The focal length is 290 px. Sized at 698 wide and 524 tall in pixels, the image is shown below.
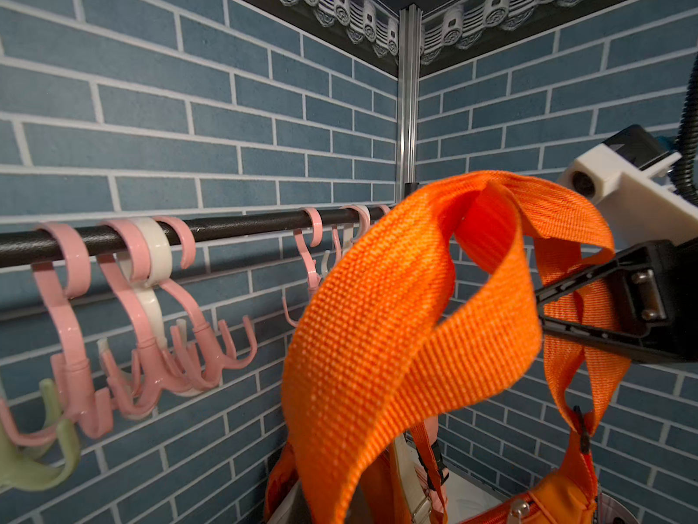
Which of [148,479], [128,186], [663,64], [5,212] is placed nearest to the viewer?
[5,212]

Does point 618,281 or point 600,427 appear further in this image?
point 600,427

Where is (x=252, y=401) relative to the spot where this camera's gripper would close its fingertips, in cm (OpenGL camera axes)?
(-15.8, -16.7, -38.6)

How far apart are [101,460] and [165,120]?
1.271 feet

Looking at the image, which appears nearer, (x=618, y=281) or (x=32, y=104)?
(x=618, y=281)

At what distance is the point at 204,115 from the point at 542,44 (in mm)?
566

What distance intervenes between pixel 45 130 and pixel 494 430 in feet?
2.939

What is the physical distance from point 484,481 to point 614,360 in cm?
72.4

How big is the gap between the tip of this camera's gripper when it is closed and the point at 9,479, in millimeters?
184

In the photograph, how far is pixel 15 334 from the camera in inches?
10.19

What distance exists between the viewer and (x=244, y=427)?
46.9 cm

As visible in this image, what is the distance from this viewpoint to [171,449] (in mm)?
381

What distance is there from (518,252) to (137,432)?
0.460m

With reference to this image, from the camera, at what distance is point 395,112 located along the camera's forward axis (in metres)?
0.692

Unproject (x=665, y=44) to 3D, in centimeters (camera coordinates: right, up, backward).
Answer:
(43.4, 28.0, -46.3)

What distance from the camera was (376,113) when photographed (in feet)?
2.105

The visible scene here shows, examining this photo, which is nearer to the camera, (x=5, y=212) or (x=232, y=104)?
(x=5, y=212)

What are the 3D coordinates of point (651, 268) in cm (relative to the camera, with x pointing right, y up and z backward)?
(16.9, -0.4, -17.9)

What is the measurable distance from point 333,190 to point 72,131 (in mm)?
382

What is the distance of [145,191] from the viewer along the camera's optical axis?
331 mm

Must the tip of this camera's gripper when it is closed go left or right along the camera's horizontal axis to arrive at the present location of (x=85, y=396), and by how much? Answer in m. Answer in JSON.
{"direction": "left", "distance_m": 0.147}

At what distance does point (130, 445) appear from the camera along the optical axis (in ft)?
1.117

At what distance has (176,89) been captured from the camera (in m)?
0.345

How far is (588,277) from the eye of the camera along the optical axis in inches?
7.82

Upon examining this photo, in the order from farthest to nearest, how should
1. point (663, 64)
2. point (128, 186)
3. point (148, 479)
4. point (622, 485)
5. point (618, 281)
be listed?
point (622, 485)
point (663, 64)
point (148, 479)
point (128, 186)
point (618, 281)

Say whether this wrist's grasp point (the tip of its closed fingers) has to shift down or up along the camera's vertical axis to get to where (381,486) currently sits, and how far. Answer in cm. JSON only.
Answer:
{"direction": "down", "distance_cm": 13.0}

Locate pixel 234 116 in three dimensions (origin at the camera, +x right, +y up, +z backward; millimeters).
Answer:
(-159, 186, -404)
